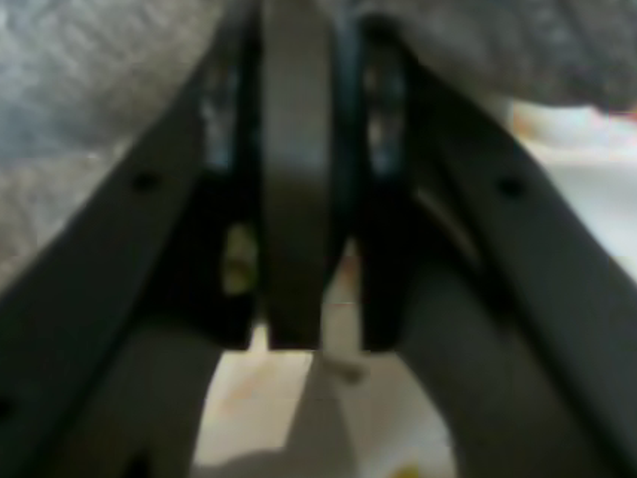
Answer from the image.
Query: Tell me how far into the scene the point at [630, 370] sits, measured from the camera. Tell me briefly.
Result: I'd estimate 6.4 centimetres.
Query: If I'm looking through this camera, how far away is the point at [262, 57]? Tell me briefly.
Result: 9.9 centimetres, roughly.
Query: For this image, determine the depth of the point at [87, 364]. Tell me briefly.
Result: About 6.4 centimetres from the camera.
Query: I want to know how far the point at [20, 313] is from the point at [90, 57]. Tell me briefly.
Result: Roughly 7.4 centimetres in a straight line.
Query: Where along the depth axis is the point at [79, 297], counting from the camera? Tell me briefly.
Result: About 7.1 centimetres from the camera.
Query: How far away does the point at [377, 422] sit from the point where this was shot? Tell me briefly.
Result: It's 14.5 centimetres away.
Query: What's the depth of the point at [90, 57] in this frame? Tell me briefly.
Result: Looks like 13.3 centimetres.
